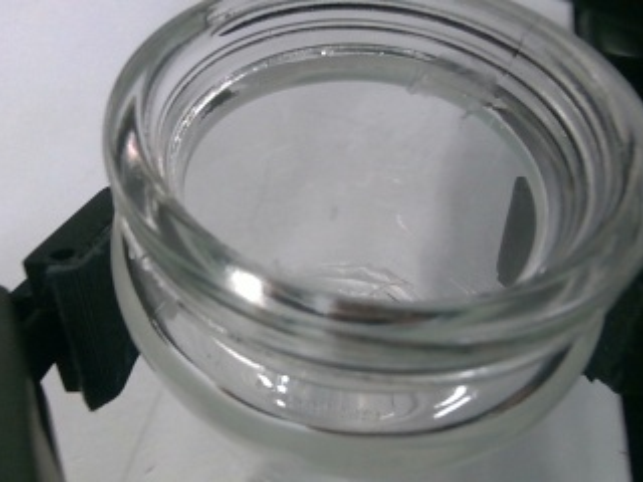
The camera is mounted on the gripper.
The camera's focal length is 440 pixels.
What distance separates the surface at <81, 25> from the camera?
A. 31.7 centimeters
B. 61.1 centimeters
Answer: A
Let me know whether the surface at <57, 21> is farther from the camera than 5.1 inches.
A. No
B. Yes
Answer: B
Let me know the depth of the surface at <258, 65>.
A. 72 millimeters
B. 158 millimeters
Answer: B
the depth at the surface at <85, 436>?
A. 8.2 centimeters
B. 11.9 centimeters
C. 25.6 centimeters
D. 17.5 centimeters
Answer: D
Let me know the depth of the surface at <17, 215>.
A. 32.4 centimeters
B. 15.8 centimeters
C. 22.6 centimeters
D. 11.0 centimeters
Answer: C
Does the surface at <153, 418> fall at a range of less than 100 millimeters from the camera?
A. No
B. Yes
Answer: A
